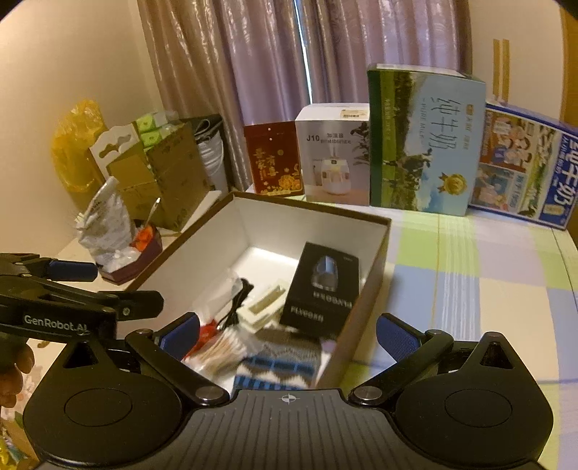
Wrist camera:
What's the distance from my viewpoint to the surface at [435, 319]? It's roughly 318 millimeters from the lens.
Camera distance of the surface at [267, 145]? The camera is 504 millimeters from the surface at [267, 145].
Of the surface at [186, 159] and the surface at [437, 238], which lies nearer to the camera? It looks like the surface at [437, 238] is nearer.
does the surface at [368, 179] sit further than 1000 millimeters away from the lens No
